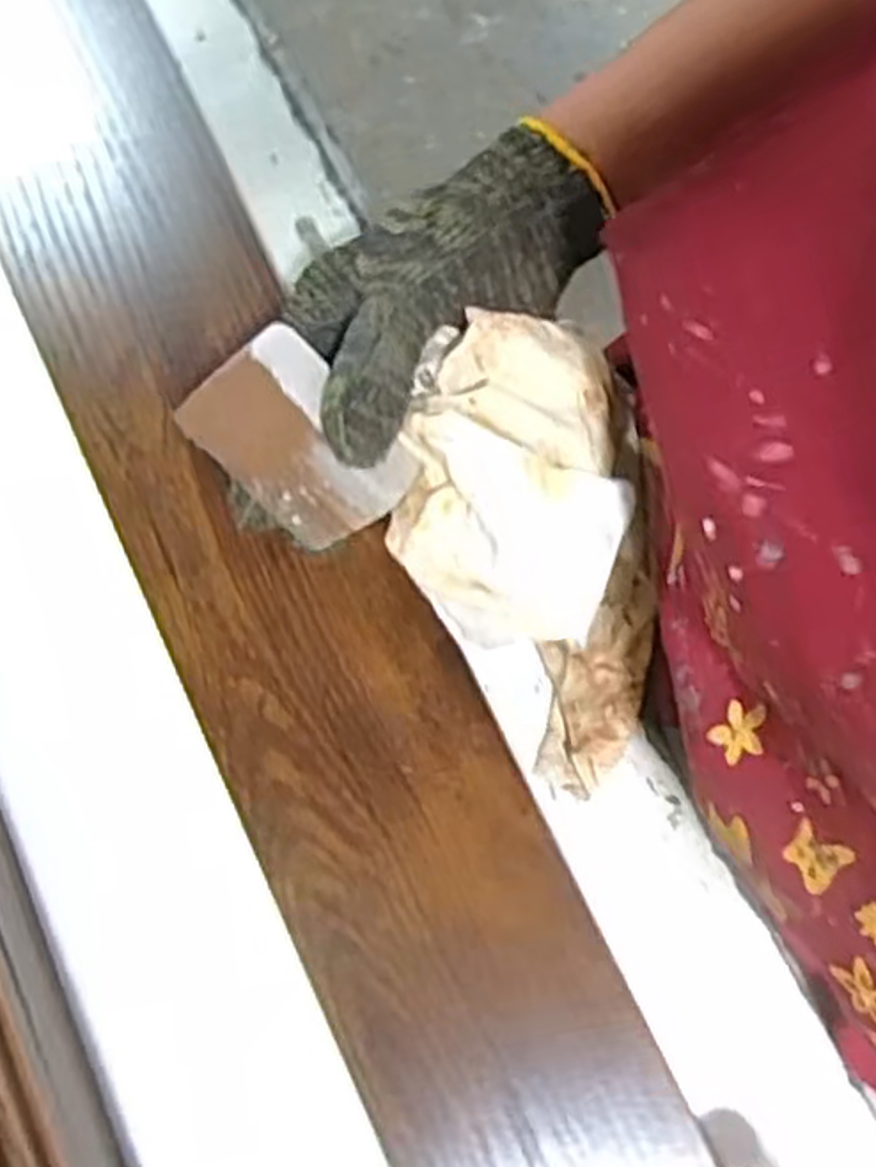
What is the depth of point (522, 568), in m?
0.37
